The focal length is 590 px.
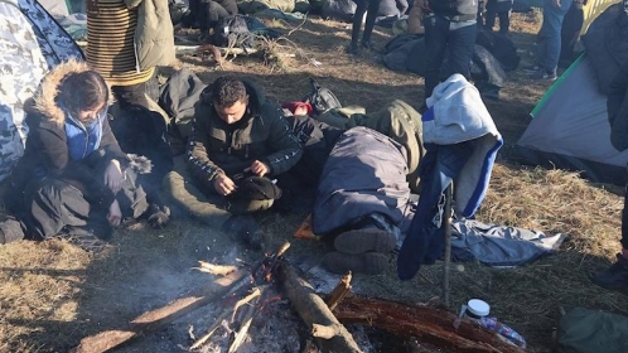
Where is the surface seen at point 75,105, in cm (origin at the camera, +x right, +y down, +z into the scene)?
(-191, -57, 453)

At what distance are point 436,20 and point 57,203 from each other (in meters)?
4.30

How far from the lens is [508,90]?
27.1ft

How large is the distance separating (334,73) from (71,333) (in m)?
5.68

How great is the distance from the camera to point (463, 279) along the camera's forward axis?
166 inches

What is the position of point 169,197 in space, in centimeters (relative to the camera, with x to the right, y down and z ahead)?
(-116, 17, 465)

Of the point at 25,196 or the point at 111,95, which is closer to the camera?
the point at 25,196

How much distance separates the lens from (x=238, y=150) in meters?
4.72

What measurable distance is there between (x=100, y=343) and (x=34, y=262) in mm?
1209

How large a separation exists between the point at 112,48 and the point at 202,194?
1.64 meters

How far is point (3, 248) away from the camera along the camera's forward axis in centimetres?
406

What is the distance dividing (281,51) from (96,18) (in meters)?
3.87

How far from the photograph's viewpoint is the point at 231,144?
185 inches

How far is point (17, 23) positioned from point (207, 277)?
301 cm

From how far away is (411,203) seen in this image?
4695 mm

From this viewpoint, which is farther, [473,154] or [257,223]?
[257,223]

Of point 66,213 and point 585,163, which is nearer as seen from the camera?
point 66,213

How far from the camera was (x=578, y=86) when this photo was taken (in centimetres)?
603

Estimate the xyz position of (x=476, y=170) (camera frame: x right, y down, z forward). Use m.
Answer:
(0.92, -0.03, 3.52)

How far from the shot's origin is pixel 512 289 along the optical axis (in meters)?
4.20

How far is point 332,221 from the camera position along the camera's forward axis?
4.23 metres

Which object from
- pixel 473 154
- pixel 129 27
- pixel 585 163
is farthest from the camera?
pixel 585 163

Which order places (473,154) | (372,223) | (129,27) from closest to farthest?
(473,154) < (372,223) < (129,27)
